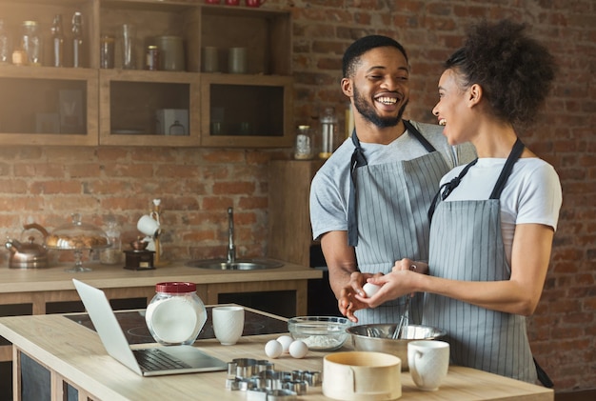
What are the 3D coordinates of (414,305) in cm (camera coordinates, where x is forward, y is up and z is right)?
(279, -32, 35)

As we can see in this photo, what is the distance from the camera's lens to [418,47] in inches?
224

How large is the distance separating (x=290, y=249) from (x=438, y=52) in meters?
1.64

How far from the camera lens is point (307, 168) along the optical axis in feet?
16.2

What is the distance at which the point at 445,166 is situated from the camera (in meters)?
3.19

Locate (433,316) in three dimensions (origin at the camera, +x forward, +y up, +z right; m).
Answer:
(2.54, -0.32, 0.38)

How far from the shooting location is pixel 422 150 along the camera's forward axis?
3230mm

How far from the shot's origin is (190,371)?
224 cm

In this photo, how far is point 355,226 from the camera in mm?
3084

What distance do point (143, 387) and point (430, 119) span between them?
12.9 feet

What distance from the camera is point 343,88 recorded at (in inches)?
134

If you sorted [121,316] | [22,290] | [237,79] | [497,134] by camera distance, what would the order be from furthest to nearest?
[237,79] → [22,290] → [121,316] → [497,134]

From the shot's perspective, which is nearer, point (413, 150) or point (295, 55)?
point (413, 150)

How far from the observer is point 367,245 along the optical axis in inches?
121

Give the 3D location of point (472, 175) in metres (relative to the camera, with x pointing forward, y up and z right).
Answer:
(2.54, 0.07, 0.48)

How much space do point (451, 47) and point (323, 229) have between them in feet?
9.71

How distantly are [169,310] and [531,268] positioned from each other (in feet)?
3.17

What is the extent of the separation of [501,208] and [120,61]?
3.10m

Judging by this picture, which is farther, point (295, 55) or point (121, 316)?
point (295, 55)

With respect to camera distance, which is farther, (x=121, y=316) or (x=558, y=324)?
(x=558, y=324)

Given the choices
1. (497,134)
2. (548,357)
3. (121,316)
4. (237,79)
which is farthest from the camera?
(548,357)

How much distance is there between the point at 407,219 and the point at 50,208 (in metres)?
2.49

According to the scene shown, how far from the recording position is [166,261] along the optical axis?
5008mm
